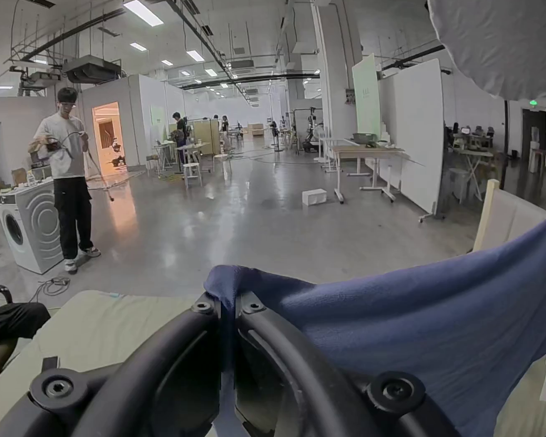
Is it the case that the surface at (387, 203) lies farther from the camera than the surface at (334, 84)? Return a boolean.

false

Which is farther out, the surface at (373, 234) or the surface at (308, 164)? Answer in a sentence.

Out of the surface at (373, 234) and the surface at (308, 164), the one further from the camera is the surface at (308, 164).

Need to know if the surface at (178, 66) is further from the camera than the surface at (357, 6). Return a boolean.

true

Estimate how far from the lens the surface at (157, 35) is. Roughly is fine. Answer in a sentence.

By my estimate, the surface at (157, 35) is 482cm from the camera.

